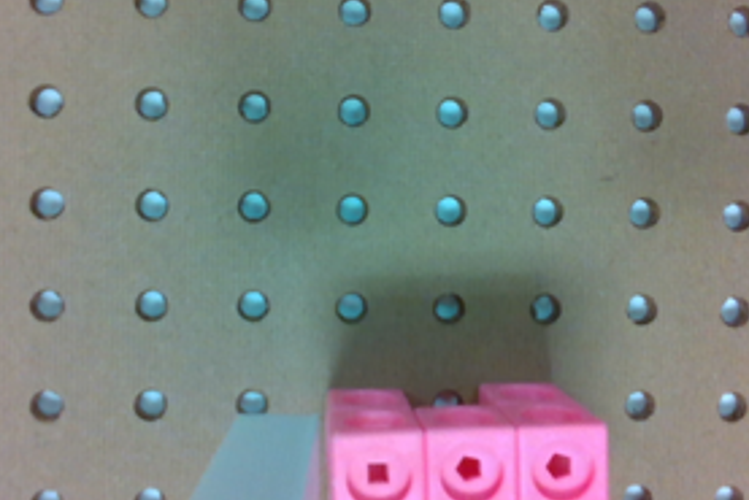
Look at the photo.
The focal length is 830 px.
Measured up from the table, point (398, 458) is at 0.038m.
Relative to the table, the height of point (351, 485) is 0.038m.
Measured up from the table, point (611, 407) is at 0.000m.
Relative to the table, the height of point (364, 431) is 0.037m.
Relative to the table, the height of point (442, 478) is 0.038m.
